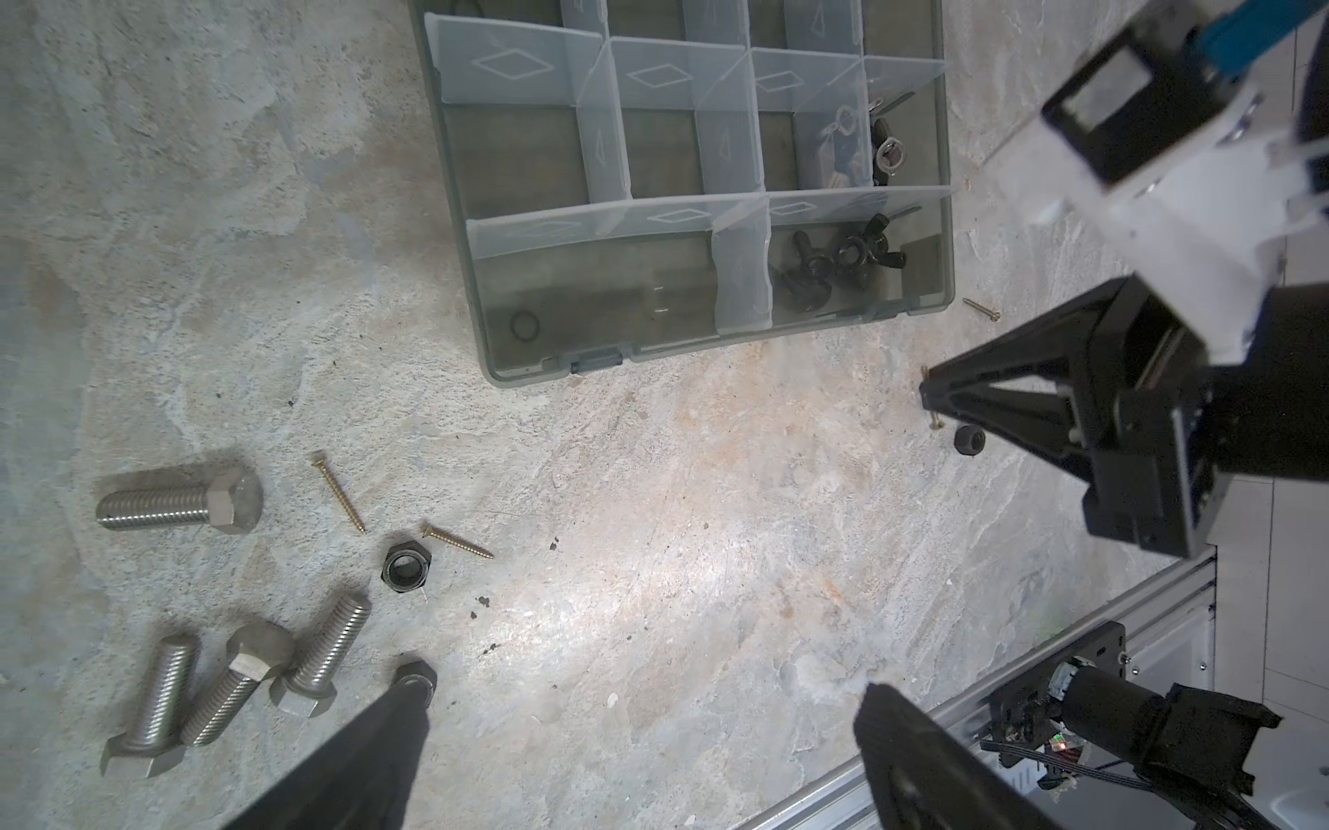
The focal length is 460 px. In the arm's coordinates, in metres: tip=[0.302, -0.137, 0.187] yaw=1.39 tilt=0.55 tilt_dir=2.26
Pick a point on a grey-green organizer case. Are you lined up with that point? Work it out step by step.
Grey-green organizer case: pixel (653, 133)
Where the gripper would land: (516, 522)
Offset right in the picture ≈ 0.078 m
Offset up in the picture ≈ 0.208 m
Picture right, in the arm's axes = (cos(yaw), sin(yaw)) = (cos(1.39), sin(1.39)) = (0.180, 0.984)
Picture up, in the arm's axes = (-sin(yaw), cos(yaw)) = (-0.984, 0.180)
Move = offset right × picture right + offset up × picture up = 0.078 × (0.180, 0.984) + 0.208 × (-0.984, 0.180) = (-0.191, 0.114) m
Goal = tip + move = (0.302, -0.137) + (-0.191, 0.114) = (0.111, -0.023) m
Distance to move = √((-0.191)² + 0.114²) = 0.222 m
Lined up (within 0.02 m)? 0.222 ≥ 0.02, so no
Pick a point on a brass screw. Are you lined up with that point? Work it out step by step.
Brass screw: pixel (320, 459)
Where the gripper would land: (516, 522)
Offset right in the picture ≈ -0.090 m
Offset up in the picture ≈ 0.036 m
Picture right, in the arm's axes = (cos(yaw), sin(yaw)) = (cos(1.39), sin(1.39)) = (0.180, 0.984)
Picture up, in the arm's axes = (-sin(yaw), cos(yaw)) = (-0.984, 0.180)
Move = offset right × picture right + offset up × picture up = -0.090 × (0.180, 0.984) + 0.036 × (-0.984, 0.180) = (-0.052, -0.082) m
Goal = tip + move = (0.302, -0.137) + (-0.052, -0.082) = (0.250, -0.219) m
Distance to move = √((-0.052)² + (-0.082)²) = 0.097 m
Lined up (within 0.02 m)? 0.097 ≥ 0.02, so no
